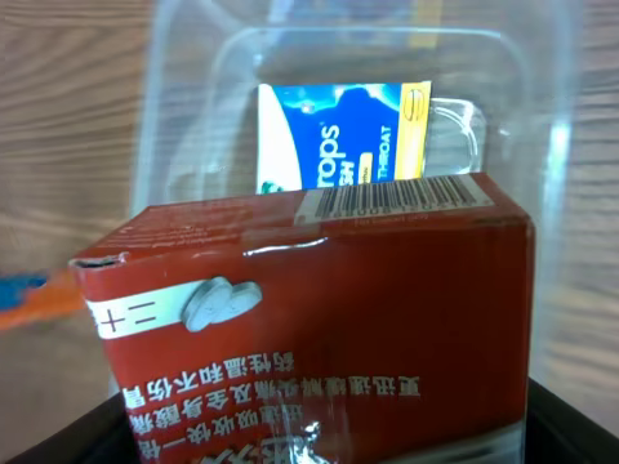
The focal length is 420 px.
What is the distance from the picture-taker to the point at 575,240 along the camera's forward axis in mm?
193

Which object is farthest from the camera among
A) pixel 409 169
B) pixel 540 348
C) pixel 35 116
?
pixel 35 116

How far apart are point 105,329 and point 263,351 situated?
2.2 cm

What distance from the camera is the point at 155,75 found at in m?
0.257

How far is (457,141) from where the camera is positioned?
0.681ft

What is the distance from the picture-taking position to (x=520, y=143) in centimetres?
20.0

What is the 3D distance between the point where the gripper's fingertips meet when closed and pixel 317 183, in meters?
0.108

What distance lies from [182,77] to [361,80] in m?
0.108

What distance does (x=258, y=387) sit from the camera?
6.1cm

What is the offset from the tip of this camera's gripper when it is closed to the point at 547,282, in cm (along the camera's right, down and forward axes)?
(11.1, -1.0, 10.2)

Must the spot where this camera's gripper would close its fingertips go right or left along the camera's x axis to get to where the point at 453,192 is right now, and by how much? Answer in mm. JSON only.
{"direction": "right", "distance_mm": 18}

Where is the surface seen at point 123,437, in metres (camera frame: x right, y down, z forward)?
(-0.030, 0.033, 0.068)

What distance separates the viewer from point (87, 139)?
27.2 centimetres

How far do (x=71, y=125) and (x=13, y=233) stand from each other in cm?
8.4

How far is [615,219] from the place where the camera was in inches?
7.40

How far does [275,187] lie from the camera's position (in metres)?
0.194

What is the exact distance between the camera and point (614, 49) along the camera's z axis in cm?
18.7

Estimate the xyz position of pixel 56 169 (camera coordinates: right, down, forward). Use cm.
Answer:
(-16.4, -4.1, 27.9)

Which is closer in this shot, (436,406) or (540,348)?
(436,406)

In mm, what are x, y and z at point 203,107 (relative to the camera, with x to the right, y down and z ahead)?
(-62, -73, 248)

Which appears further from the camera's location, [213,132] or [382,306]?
[213,132]

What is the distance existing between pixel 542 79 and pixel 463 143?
4.8cm

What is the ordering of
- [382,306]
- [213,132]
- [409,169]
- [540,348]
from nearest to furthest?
[382,306] < [409,169] < [540,348] < [213,132]

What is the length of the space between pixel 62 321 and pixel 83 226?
2.53 inches

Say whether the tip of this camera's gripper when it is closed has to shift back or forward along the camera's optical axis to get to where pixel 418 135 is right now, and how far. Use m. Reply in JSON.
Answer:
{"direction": "forward", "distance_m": 0.080}

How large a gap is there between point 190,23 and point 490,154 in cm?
18.8
